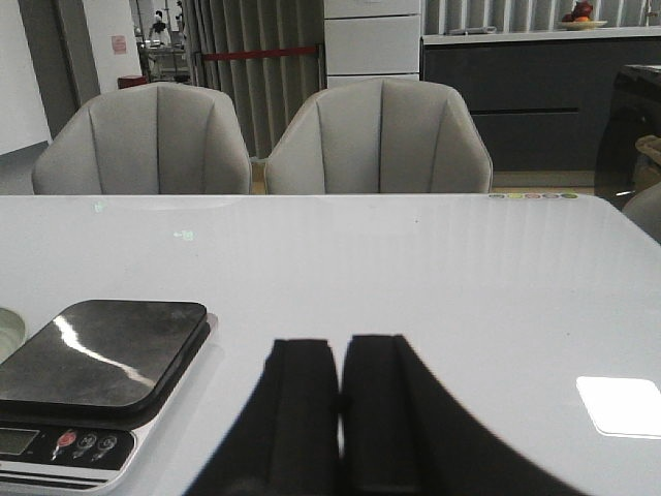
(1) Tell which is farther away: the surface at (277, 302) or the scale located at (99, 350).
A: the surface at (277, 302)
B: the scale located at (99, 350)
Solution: A
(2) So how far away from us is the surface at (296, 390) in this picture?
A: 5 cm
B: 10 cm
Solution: B
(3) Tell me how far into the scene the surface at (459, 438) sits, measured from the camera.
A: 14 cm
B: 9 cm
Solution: B
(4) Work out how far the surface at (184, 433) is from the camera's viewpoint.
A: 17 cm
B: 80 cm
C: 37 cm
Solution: C
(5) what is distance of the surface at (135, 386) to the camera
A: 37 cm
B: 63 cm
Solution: A
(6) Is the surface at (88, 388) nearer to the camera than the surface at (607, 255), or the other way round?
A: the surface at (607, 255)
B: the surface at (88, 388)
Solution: B
